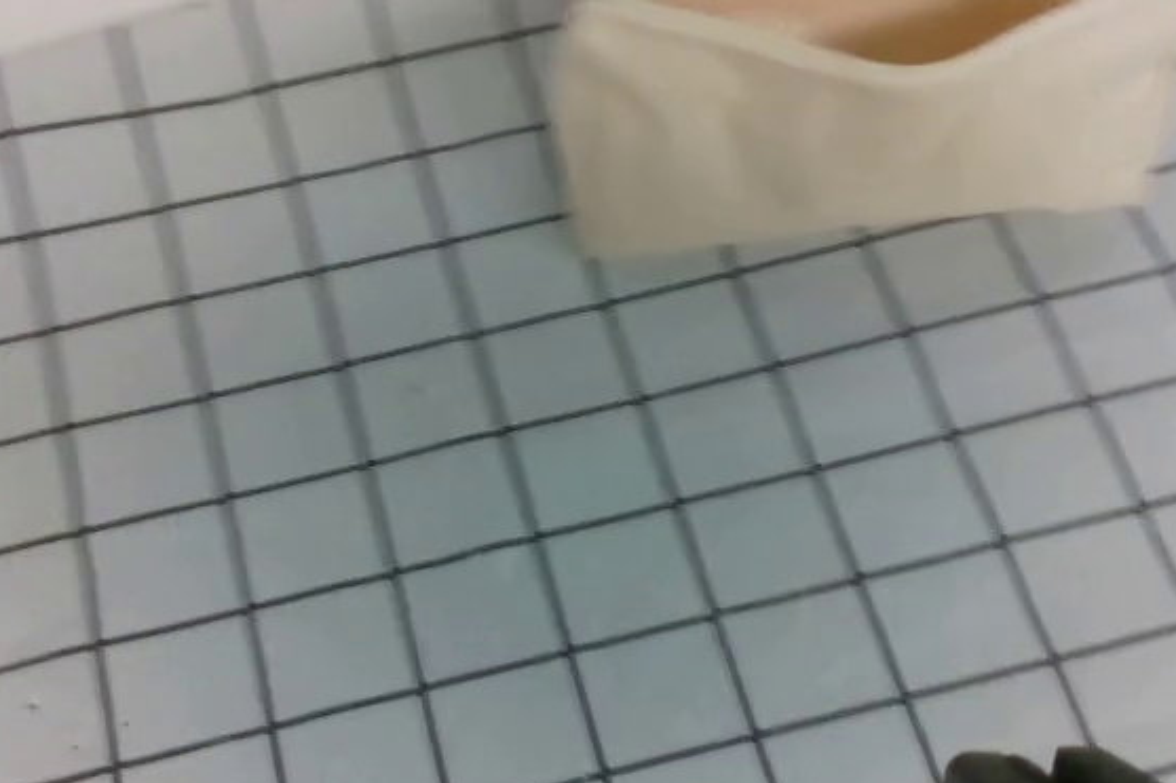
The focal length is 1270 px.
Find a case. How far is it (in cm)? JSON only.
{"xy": [847, 106], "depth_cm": 38.9}
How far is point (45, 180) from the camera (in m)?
0.497
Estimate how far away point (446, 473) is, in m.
0.445
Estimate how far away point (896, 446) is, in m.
0.441
